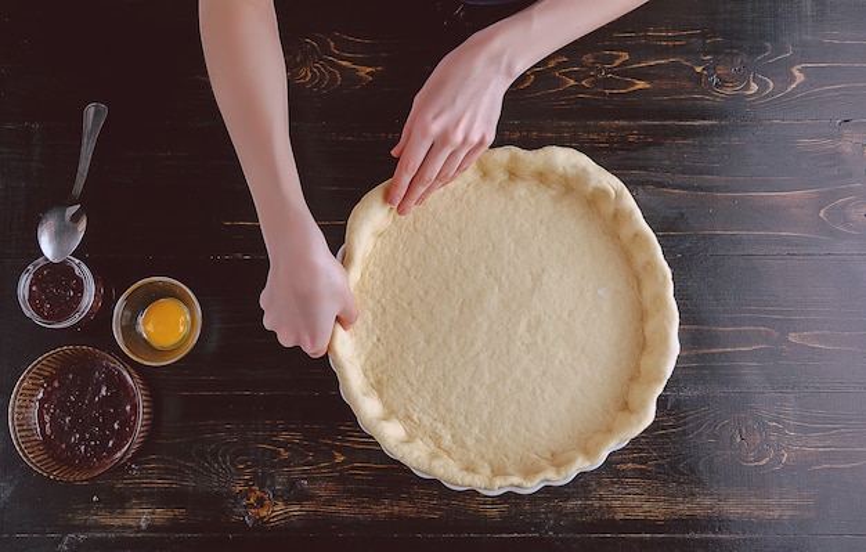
### How much distance lies between the raw pie dough @ (507, 321) and the metal spoon @ (71, 213), point to point? In meters, please.
0.389 m

### Not the pixel distance, the real one: how far is the small glass jar @ (60, 292) from the glass bowl with egg @ (157, 321)? In meters, please.
0.085 m

### If I'm looking through this camera, how far away is the glass bowl with egg @ (157, 321)? In meters, please.
0.995 m

### Could you tell me how far apart the glass bowl of jam @ (78, 412) and the spot at pixel (115, 33) really are? In meters, please.
0.335 m

### What is the true 3D distance from the spot at pixel (714, 199) to the spot at pixel (417, 29)? In meters, please.
0.302 m

### What is the distance between the camera and the metal spoon? In meters, please.
0.996 m

### At what distance from the camera does the glass bowl of jam @ (78, 412) appear? In meters, please.
0.982 m

